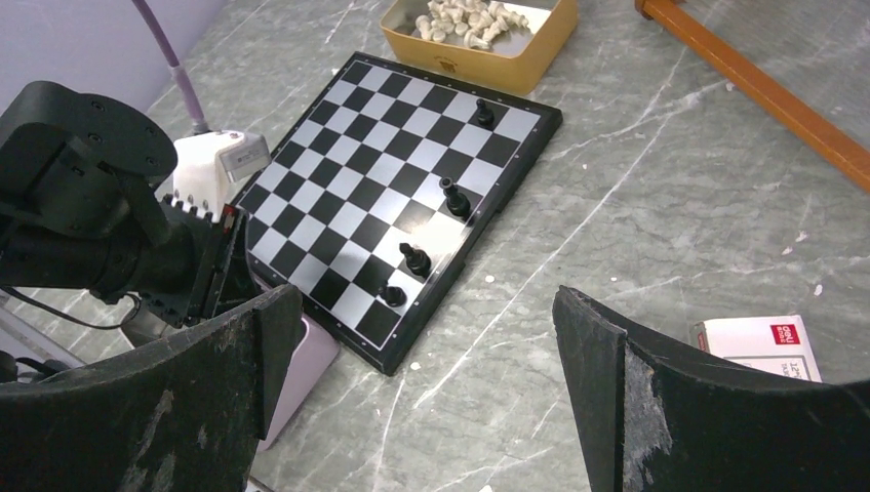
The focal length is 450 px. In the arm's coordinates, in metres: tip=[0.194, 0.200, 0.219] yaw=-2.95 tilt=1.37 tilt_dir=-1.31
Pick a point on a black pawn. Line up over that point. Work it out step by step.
Black pawn: pixel (458, 200)
Going straight down, the gripper lands at: (529, 398)
Offset right in the picture ≈ -0.044 m
Offset up in the picture ≈ 0.162 m
Picture right, in the arm's axes = (cos(yaw), sin(yaw)) = (cos(-2.95), sin(-2.95)) = (-0.982, -0.190)
Picture up, in the arm's axes = (-sin(yaw), cos(yaw)) = (0.190, -0.982)
Move = offset right * picture right + offset up * picture up = -0.044 * (-0.982, -0.190) + 0.162 * (0.190, -0.982) = (0.074, -0.151) m
New position = tip + move = (0.194, 0.200) + (0.074, -0.151) = (0.268, 0.049) m
Distance to move = sqrt(0.074^2 + (-0.151)^2) = 0.168 m
Lined up to begin with (within 0.02 m)? 0.168 >= 0.02, so no
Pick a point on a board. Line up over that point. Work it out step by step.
Board: pixel (343, 200)
Going straight down, the gripper lands at: (529, 398)
Offset right in the picture ≈ -0.166 m
Offset up in the picture ≈ 0.194 m
Picture right, in the arm's axes = (cos(yaw), sin(yaw)) = (cos(-2.95), sin(-2.95)) = (-0.982, -0.190)
Picture up, in the arm's axes = (-sin(yaw), cos(yaw)) = (0.190, -0.982)
Move = offset right * picture right + offset up * picture up = -0.166 * (-0.982, -0.190) + 0.194 * (0.190, -0.982) = (0.200, -0.159) m
New position = tip + move = (0.194, 0.200) + (0.200, -0.159) = (0.394, 0.041) m
Distance to move = sqrt(0.200^2 + (-0.159)^2) = 0.256 m
Lined up to begin with (within 0.02 m)? 0.256 >= 0.02, so no
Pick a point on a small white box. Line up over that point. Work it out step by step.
Small white box: pixel (762, 342)
Going straight down, the gripper lands at: (529, 398)
Offset right in the picture ≈ 0.146 m
Offset up in the picture ≈ 0.019 m
Picture right, in the arm's axes = (cos(yaw), sin(yaw)) = (cos(-2.95), sin(-2.95)) = (-0.982, -0.190)
Picture up, in the arm's axes = (-sin(yaw), cos(yaw)) = (0.190, -0.982)
Move = offset right * picture right + offset up * picture up = 0.146 * (-0.982, -0.190) + 0.019 * (0.190, -0.982) = (-0.140, -0.046) m
New position = tip + move = (0.194, 0.200) + (-0.140, -0.046) = (0.054, 0.154) m
Distance to move = sqrt((-0.140)^2 + (-0.046)^2) = 0.147 m
Lined up to begin with (within 0.02 m)? 0.147 >= 0.02, so no
